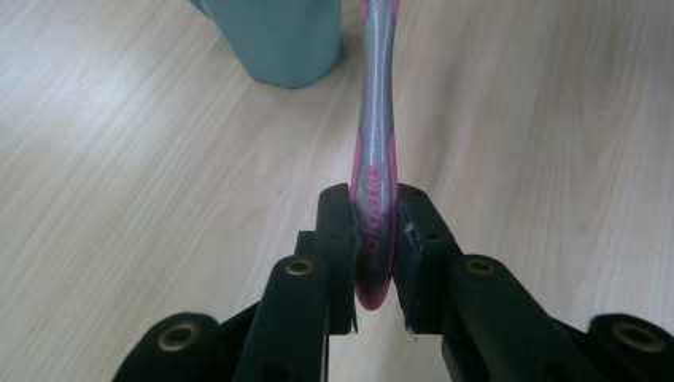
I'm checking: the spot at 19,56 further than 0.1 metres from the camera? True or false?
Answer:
true
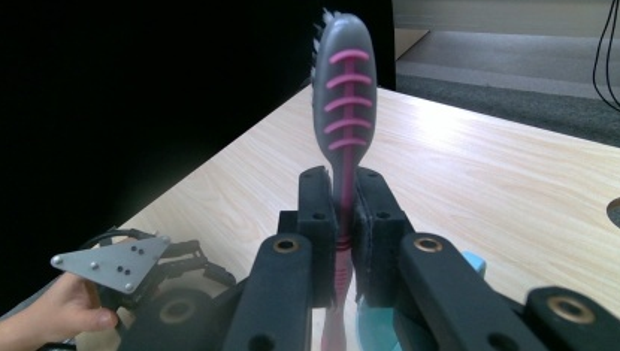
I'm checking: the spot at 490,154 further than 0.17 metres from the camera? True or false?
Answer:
true
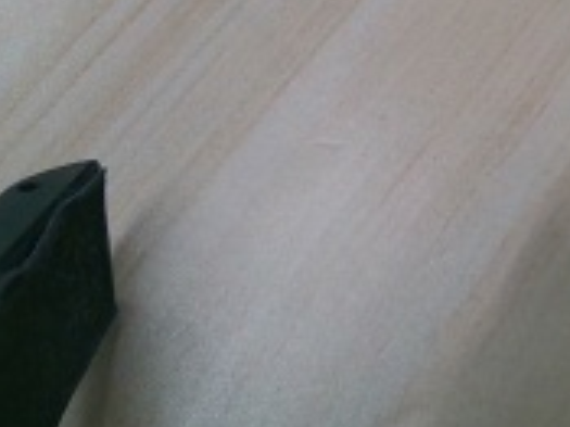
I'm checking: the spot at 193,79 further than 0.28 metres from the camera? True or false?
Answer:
false
